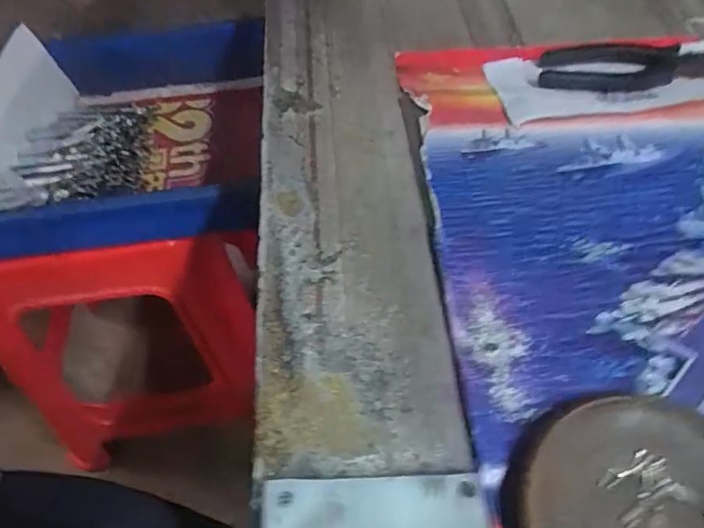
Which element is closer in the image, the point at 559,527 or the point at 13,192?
the point at 559,527

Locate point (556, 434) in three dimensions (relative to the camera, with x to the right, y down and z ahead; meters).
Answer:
(0.092, 0.077, 0.245)

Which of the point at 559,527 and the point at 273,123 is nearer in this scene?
the point at 559,527

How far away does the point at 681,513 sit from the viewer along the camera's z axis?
0.756 feet

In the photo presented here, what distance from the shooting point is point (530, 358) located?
0.28m

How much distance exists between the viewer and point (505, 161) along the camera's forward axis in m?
0.37

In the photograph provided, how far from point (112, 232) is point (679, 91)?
1.642 feet

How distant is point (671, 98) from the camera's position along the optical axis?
1.331 ft

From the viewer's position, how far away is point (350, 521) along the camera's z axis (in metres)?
0.23

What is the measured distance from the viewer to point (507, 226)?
336mm

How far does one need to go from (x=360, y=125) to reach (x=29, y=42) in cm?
46.9

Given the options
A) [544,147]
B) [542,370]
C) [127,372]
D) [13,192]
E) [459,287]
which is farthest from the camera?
[127,372]

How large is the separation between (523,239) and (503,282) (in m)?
0.04

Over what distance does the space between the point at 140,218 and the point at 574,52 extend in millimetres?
401

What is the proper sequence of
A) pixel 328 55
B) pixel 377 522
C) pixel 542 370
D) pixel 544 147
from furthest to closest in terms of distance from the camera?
pixel 328 55 > pixel 544 147 > pixel 542 370 > pixel 377 522

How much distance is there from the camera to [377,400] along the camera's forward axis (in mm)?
266

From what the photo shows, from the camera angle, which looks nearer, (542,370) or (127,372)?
(542,370)

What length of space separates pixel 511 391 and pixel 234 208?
1.087 ft

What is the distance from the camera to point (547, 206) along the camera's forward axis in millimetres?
346

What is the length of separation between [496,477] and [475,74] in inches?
12.13

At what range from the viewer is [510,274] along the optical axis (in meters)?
0.31

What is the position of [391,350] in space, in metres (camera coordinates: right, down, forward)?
(0.021, 0.046, 0.285)

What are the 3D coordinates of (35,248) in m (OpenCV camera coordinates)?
(-0.310, -0.015, 0.534)
